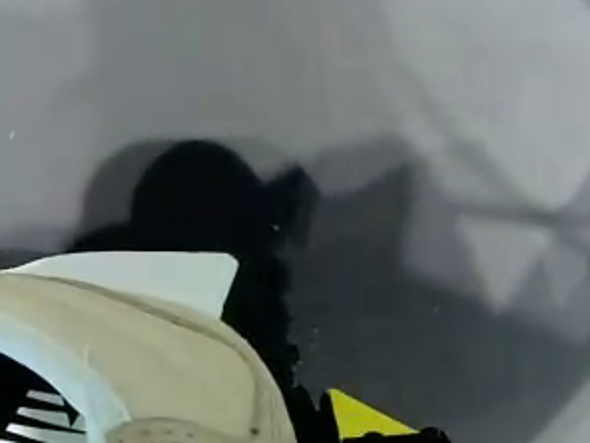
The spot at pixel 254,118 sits 158 millimeters from the camera.
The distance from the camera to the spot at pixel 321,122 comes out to 163 millimeters.
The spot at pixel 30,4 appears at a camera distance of 144 millimeters.
